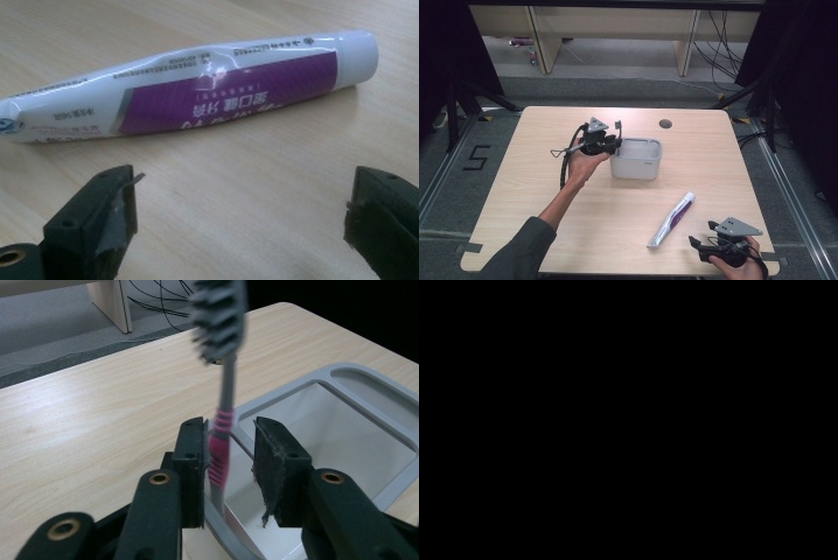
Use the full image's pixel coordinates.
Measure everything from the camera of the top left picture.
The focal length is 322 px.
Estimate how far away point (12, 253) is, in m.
0.065
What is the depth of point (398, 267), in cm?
7.5
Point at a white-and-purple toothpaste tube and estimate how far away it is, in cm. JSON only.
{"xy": [196, 86], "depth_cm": 15.0}
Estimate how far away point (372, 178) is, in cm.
8.6
